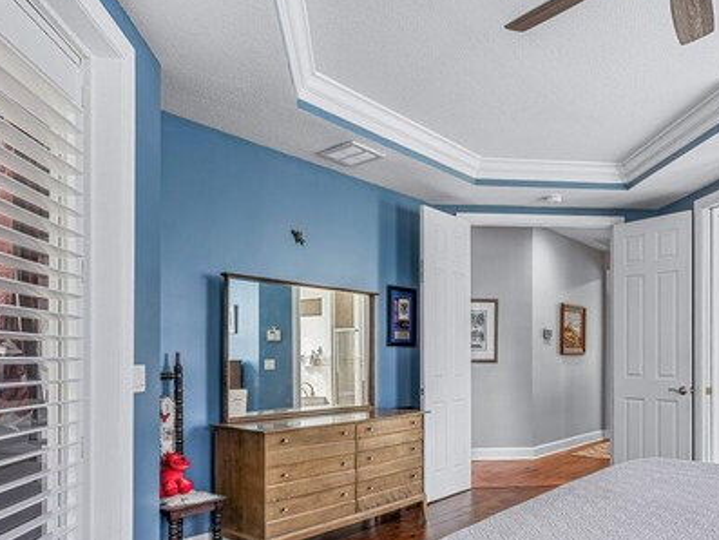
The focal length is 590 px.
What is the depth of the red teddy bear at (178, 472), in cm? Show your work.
Endpoints: (174, 451), (174, 496)
True size ~ 21.9 cm
Size in the image = 496 - 451 = 45 px
Distance from the camera = focal length * true size / size in the image = 590 * 21.9 / 45 = 287.1 cm
